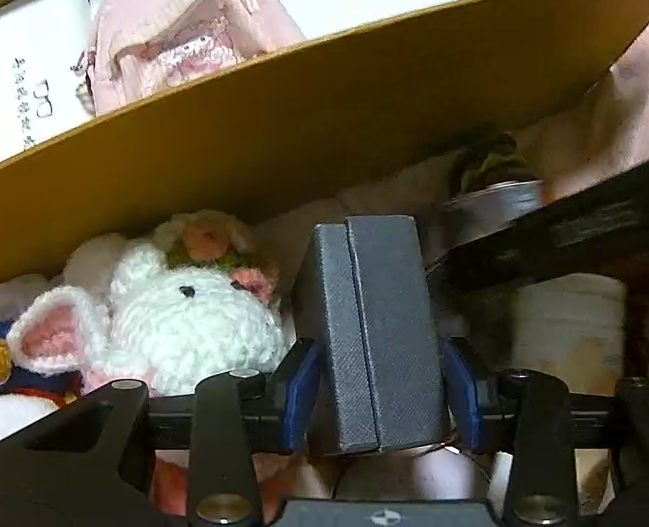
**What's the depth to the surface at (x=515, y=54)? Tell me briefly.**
Estimated at 17.6 cm.

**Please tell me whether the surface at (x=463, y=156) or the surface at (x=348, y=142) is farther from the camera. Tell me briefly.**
the surface at (x=463, y=156)

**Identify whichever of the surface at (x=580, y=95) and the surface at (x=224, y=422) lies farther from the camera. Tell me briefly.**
I'd go with the surface at (x=580, y=95).

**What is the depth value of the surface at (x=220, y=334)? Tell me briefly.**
It's about 13.3 cm away.

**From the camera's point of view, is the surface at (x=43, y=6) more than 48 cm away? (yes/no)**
no

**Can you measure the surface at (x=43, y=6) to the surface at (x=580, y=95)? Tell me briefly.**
Looks like 28.3 cm.

